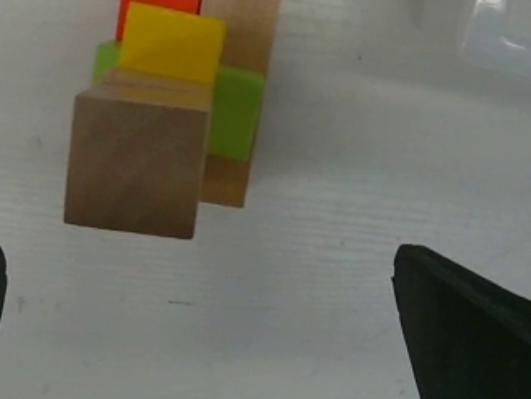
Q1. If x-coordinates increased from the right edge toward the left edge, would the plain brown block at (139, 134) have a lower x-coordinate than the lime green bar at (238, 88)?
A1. no

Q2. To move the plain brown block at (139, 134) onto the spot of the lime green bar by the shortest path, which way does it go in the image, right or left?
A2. right

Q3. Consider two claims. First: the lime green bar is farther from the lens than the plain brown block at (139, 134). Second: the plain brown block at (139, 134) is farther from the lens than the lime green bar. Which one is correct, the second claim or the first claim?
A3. the first claim

